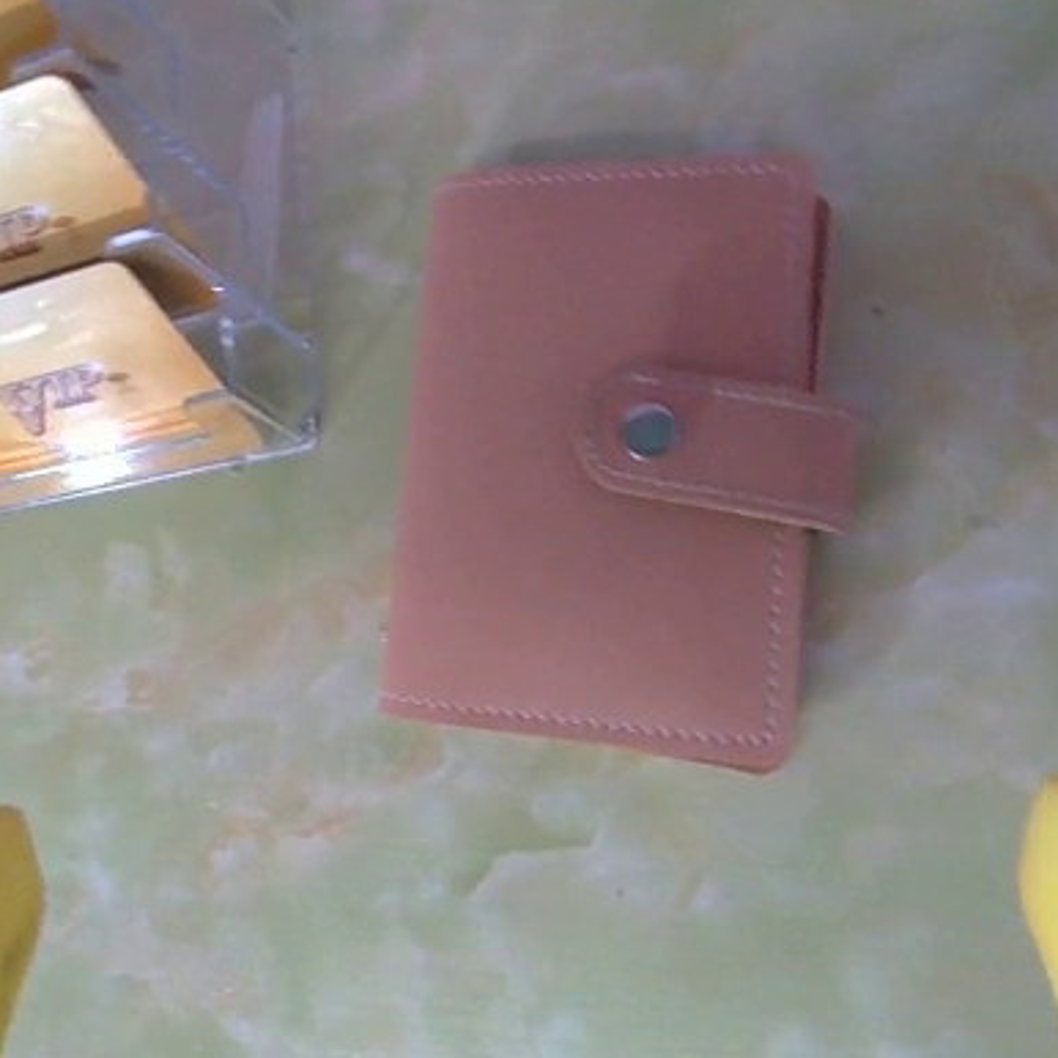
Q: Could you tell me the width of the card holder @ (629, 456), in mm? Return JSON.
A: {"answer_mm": 80}
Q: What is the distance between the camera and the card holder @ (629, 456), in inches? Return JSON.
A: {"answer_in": 7.1}
